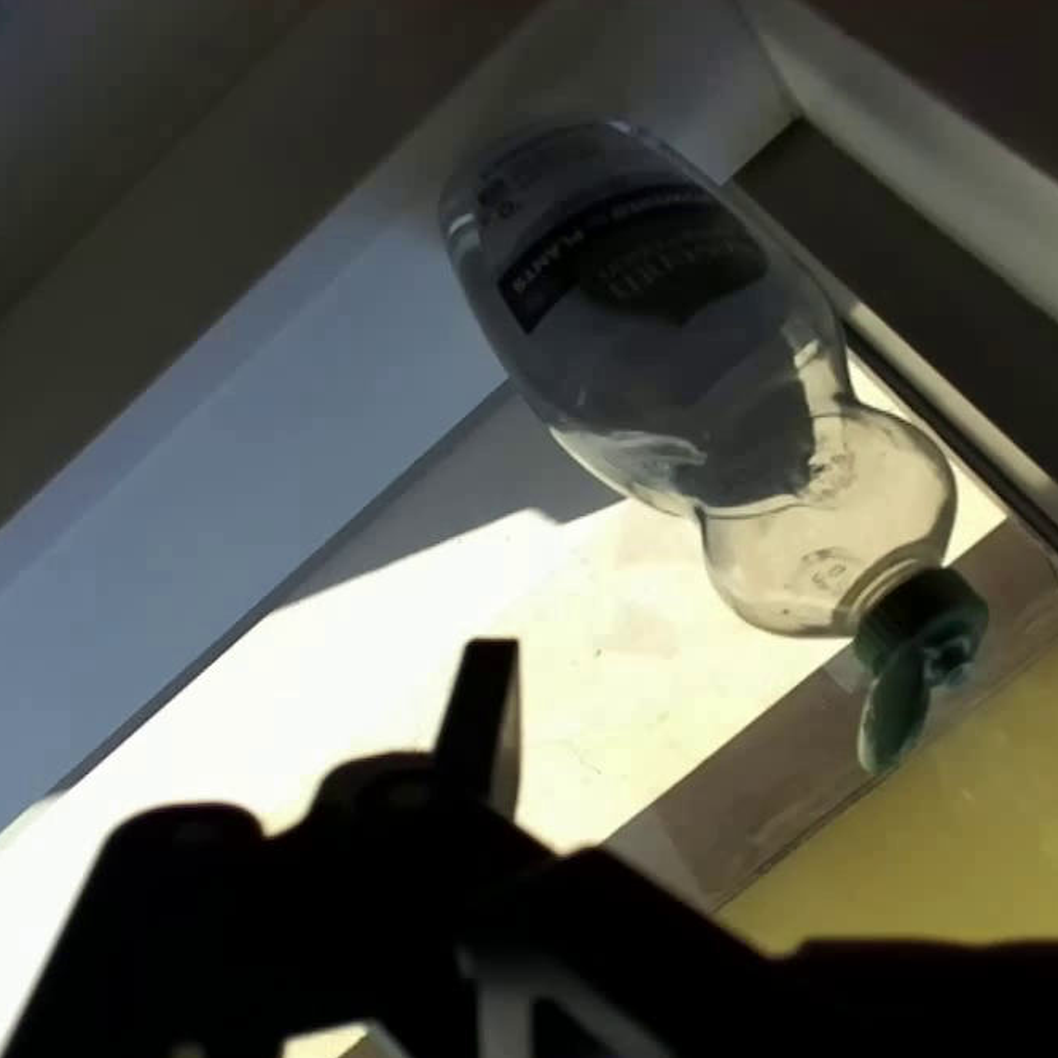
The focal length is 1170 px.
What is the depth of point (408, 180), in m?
0.365
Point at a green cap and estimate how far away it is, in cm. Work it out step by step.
Location: (928, 623)
Edge pixels: (857, 629), (934, 689)
Size in the image = √((934 - 857)² + (689 - 629)²) = 98 px
True size ≈ 2.2 cm
Depth = focal length · true size / size in the image = 1170 · 2.2 / 98 = 26.3 cm
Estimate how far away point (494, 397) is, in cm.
45.1
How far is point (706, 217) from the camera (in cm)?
33.0
